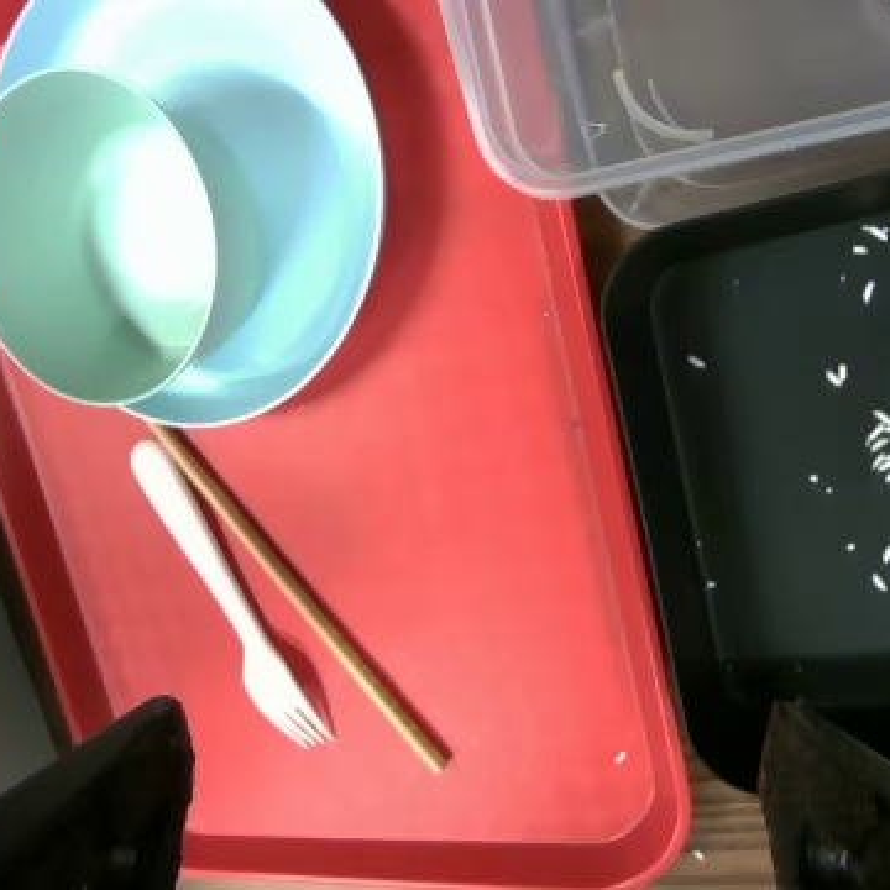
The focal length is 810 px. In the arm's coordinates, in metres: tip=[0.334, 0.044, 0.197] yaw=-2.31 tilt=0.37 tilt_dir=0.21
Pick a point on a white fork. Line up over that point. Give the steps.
White fork: pixel (275, 693)
Where the gripper would land: (644, 442)
Error right in the image ≈ -0.157 m
Error up in the image ≈ -0.129 m
Image right, in the arm's axes = (cos(yaw), sin(yaw)) = (cos(-2.31), sin(-2.31)) = (-0.674, -0.739)
Image up, in the arm's axes = (-sin(yaw), cos(yaw)) = (0.739, -0.674)
Move = error right · image right + error up · image up = -0.157 · (-0.674, -0.739) + (-0.129) · (0.739, -0.674) = (0.010, 0.203) m
Goal = tip + move = (0.334, 0.044) + (0.010, 0.203) = (0.344, 0.247) m
Length of the move = √(0.010² + 0.203²) = 0.203 m
Lined up to begin with (within 0.02 m)? 0.203 ≥ 0.02, so no
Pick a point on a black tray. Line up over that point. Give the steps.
Black tray: pixel (733, 292)
Where the gripper would land: (644, 442)
Error right in the image ≈ 0.023 m
Error up in the image ≈ 0.048 m
Image right, in the arm's axes = (cos(yaw), sin(yaw)) = (cos(-2.31), sin(-2.31)) = (-0.674, -0.739)
Image up, in the arm's axes = (-sin(yaw), cos(yaw)) = (0.739, -0.674)
Move = error right · image right + error up · image up = 0.023 · (-0.674, -0.739) + 0.048 · (0.739, -0.674) = (0.020, -0.049) m
Goal = tip + move = (0.334, 0.044) + (0.020, -0.049) = (0.354, -0.005) m
Length of the move = √(0.020² + (-0.049)²) = 0.053 m
Lined up to begin with (within 0.02 m)? 0.053 ≥ 0.02, so no
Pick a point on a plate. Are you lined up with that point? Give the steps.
Plate: pixel (243, 63)
Where the gripper would land: (644, 442)
Error right in the image ≈ -0.157 m
Error up in the image ≈ 0.130 m
Image right, in the arm's axes = (cos(yaw), sin(yaw)) = (cos(-2.31), sin(-2.31)) = (-0.674, -0.739)
Image up, in the arm's axes = (-sin(yaw), cos(yaw)) = (0.739, -0.674)
Move = error right · image right + error up · image up = -0.157 · (-0.674, -0.739) + 0.130 · (0.739, -0.674) = (0.202, 0.028) m
Goal = tip + move = (0.334, 0.044) + (0.202, 0.028) = (0.536, 0.072) m
Length of the move = √(0.202² + 0.028²) = 0.204 m
Lined up (within 0.02 m)? 0.204 ≥ 0.02, so no
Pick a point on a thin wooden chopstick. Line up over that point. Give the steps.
Thin wooden chopstick: pixel (199, 478)
Where the gripper would land: (644, 442)
Error right in the image ≈ -0.191 m
Error up in the image ≈ -0.034 m
Image right, in the arm's axes = (cos(yaw), sin(yaw)) = (cos(-2.31), sin(-2.31)) = (-0.674, -0.739)
Image up, in the arm's axes = (-sin(yaw), cos(yaw)) = (0.739, -0.674)
Move = error right · image right + error up · image up = -0.191 · (-0.674, -0.739) + (-0.034) · (0.739, -0.674) = (0.104, 0.164) m
Goal = tip + move = (0.334, 0.044) + (0.104, 0.164) = (0.438, 0.208) m
Length of the move = √(0.104² + 0.164²) = 0.194 m
Lined up to begin with (within 0.02 m)? 0.194 ≥ 0.02, so no
